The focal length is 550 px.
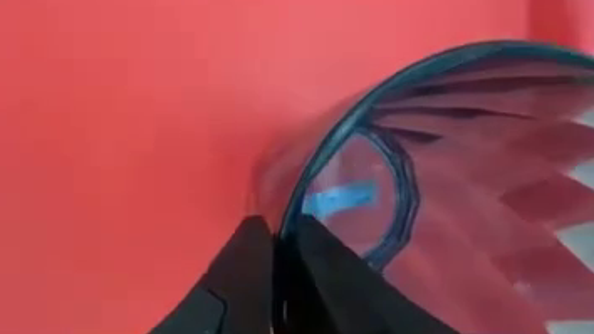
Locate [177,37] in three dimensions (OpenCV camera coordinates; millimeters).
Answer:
(-53, -57, 234)

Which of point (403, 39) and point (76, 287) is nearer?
point (76, 287)

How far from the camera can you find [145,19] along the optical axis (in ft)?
0.754

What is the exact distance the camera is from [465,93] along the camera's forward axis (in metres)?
0.154

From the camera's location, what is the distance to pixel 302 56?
0.248 meters

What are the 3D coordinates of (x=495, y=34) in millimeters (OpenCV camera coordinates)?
(91, -62, 270)

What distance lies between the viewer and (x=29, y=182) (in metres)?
0.222

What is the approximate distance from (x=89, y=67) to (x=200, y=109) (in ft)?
0.169

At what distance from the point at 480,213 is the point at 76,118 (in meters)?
0.162

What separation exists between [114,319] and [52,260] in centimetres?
3.8

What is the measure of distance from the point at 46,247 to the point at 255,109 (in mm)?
110

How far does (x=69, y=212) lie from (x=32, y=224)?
1.7 centimetres

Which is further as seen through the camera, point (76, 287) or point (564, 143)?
point (76, 287)

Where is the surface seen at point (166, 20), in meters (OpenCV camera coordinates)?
(-0.057, -0.064, 0.232)

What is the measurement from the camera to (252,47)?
24.2 centimetres

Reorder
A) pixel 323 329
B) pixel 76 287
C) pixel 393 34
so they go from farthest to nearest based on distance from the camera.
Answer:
pixel 393 34
pixel 76 287
pixel 323 329

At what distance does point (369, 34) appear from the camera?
0.255m

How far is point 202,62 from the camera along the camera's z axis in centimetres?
23.7

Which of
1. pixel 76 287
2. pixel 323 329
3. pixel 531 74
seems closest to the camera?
pixel 323 329

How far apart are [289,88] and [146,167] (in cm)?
7.3

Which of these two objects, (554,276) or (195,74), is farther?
(195,74)

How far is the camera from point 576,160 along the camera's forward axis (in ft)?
0.496

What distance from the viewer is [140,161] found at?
0.765 feet
